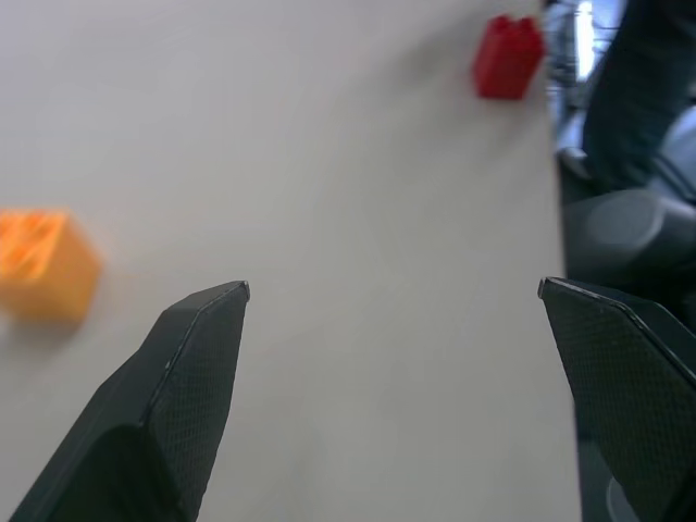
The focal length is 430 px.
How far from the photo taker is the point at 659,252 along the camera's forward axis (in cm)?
36.2

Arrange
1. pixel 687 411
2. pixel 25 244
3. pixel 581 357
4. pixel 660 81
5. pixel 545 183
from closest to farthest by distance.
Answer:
pixel 687 411
pixel 581 357
pixel 25 244
pixel 545 183
pixel 660 81

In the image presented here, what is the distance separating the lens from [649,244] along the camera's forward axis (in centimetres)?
36.1

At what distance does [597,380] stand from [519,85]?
24.3 cm

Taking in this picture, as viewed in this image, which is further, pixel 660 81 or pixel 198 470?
pixel 660 81

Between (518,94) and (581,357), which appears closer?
(581,357)

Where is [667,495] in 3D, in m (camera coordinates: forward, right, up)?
(0.063, 0.048, -0.035)

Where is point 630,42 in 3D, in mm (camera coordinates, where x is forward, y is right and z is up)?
(935, 624, 487)

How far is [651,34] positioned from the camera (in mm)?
889

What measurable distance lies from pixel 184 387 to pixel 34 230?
5.53 inches

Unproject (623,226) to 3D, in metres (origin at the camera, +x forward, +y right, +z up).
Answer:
(0.381, 0.247, 0.032)

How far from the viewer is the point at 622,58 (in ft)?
3.160

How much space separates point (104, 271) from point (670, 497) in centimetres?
21.3

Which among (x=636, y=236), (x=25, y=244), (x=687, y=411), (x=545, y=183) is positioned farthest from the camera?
(x=636, y=236)

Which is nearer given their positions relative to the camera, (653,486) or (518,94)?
(653,486)

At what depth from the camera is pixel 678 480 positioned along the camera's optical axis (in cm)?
6.2

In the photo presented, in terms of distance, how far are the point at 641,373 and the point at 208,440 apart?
0.238 feet

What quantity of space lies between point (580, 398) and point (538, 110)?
24.1 centimetres

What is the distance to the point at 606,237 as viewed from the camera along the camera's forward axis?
15.43 inches

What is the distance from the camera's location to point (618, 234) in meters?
0.383

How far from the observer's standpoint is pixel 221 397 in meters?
0.080

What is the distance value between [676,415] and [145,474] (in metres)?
0.076

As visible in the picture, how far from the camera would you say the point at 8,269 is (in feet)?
0.503
